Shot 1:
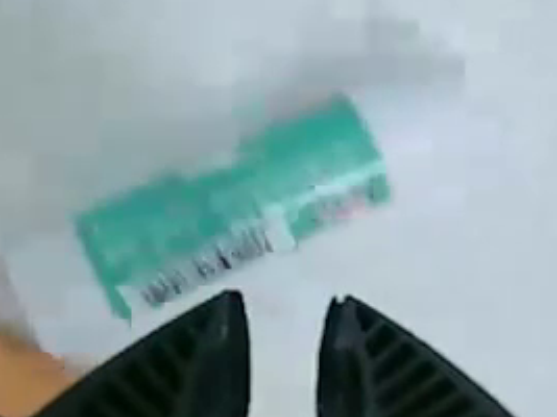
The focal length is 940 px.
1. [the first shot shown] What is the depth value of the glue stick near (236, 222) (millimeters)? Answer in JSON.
{"answer_mm": 169}
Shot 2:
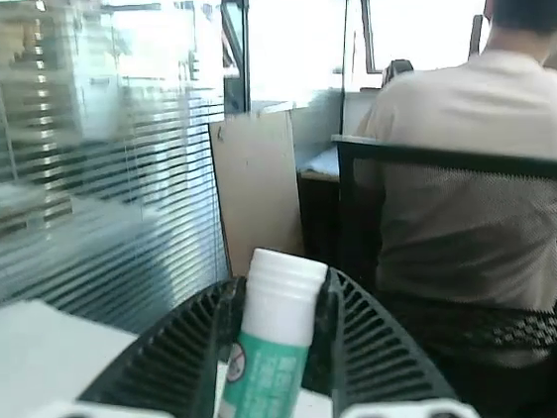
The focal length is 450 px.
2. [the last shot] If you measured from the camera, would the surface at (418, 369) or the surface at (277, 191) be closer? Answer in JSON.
{"answer": "surface at (418, 369)"}
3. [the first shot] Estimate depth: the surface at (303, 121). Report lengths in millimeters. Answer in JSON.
{"answer_mm": 171}
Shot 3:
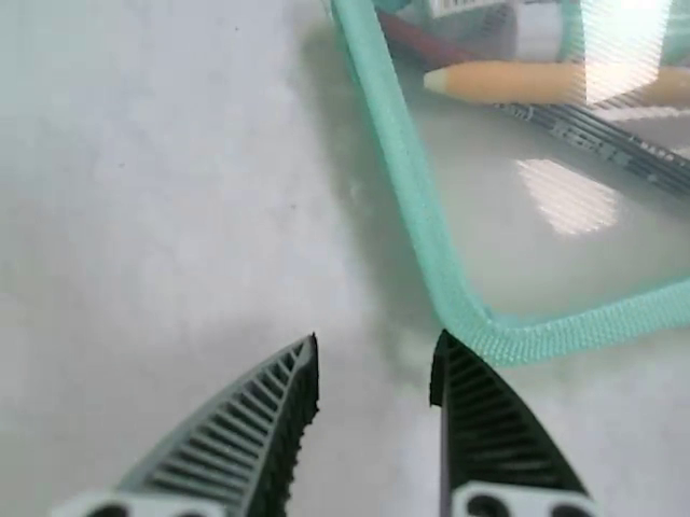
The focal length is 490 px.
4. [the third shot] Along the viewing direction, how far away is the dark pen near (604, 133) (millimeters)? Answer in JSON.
{"answer_mm": 151}
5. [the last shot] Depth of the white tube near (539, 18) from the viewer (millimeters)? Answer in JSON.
{"answer_mm": 161}
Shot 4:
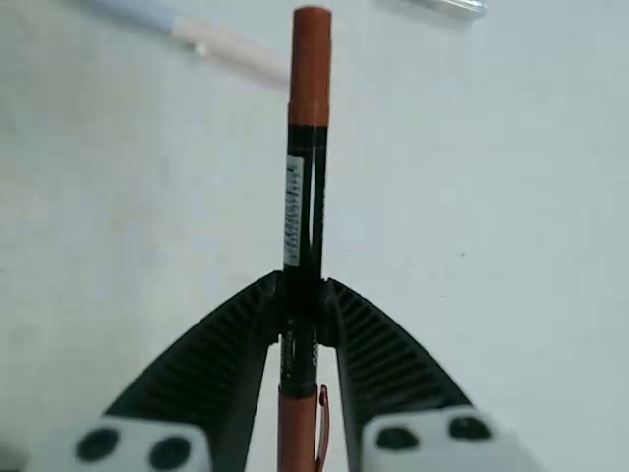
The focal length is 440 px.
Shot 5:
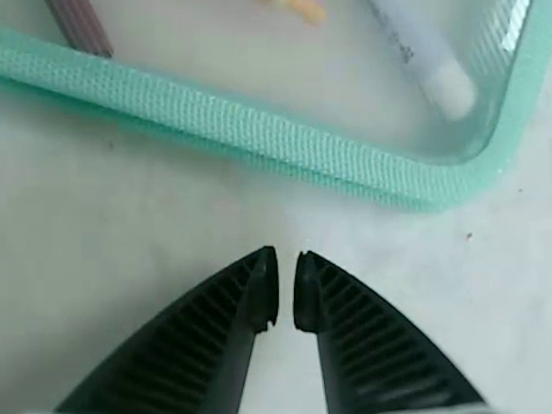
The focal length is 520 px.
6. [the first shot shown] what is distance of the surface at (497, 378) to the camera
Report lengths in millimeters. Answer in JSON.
{"answer_mm": 183}
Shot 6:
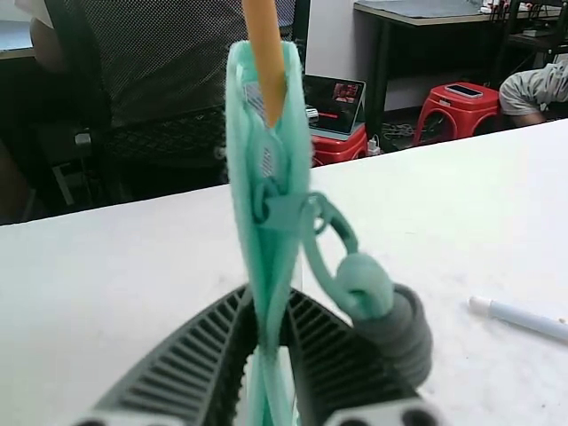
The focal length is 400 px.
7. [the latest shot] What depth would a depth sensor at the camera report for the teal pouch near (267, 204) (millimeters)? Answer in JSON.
{"answer_mm": 104}
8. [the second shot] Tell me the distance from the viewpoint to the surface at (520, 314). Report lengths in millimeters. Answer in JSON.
{"answer_mm": 790}
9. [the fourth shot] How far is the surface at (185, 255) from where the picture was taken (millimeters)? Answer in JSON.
{"answer_mm": 258}
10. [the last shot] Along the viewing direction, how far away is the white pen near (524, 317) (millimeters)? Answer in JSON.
{"answer_mm": 314}
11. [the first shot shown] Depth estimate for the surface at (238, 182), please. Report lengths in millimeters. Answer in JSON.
{"answer_mm": 169}
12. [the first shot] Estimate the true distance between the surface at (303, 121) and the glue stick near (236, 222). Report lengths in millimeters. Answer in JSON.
{"answer_mm": 22}
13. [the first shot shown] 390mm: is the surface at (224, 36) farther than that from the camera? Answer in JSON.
{"answer": false}
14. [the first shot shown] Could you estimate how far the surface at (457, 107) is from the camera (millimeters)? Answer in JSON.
{"answer_mm": 177}
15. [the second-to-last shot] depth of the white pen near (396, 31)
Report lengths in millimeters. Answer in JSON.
{"answer_mm": 163}
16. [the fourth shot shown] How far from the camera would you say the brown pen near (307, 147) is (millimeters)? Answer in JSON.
{"answer_mm": 116}
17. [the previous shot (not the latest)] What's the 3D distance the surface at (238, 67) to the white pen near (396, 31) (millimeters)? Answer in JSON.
{"answer_mm": 51}
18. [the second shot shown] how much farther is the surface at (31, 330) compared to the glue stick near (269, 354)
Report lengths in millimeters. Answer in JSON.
{"answer_mm": 583}
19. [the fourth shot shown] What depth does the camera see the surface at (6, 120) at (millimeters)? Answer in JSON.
{"answer_mm": 232}
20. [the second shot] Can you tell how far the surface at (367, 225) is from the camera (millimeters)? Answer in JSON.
{"answer_mm": 921}
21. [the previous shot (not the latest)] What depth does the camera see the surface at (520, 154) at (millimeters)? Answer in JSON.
{"answer_mm": 180}
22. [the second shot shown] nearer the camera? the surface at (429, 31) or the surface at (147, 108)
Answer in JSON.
{"answer": "surface at (147, 108)"}
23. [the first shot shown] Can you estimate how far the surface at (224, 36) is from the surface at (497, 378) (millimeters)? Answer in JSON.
{"answer_mm": 84}
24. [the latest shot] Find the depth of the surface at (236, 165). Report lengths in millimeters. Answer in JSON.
{"answer_mm": 106}
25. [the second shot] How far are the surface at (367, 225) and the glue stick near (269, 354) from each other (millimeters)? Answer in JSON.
{"answer_mm": 821}
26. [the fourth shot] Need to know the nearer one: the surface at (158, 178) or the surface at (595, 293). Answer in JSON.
{"answer": "surface at (158, 178)"}
